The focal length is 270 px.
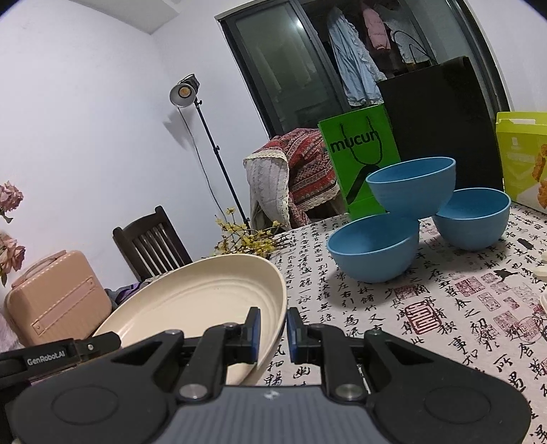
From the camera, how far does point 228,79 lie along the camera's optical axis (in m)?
1.915

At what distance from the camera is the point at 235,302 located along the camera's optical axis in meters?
0.194

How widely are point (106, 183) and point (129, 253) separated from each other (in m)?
0.361

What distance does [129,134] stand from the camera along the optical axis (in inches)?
52.89

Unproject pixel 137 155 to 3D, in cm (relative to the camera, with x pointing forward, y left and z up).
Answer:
(136.6, 78.8, 40.6)

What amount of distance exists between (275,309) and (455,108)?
0.597 meters

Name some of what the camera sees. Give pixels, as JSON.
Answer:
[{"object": "yellow-green box", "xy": [528, 158]}]

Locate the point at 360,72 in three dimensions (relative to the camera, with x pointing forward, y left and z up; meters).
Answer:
(2.300, -0.871, 1.552)

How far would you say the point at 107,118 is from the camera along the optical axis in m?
1.170

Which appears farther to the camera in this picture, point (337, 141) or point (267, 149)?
point (267, 149)

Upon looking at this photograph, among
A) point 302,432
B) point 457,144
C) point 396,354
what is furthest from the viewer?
point 457,144

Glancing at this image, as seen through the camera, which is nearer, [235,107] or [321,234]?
[321,234]

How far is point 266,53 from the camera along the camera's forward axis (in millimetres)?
1943

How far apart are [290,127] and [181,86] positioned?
933 mm

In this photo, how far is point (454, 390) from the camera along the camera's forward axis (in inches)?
1.72

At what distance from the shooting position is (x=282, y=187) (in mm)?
1142

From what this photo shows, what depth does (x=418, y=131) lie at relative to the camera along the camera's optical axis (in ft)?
1.798

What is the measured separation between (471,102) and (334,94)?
1.740 metres
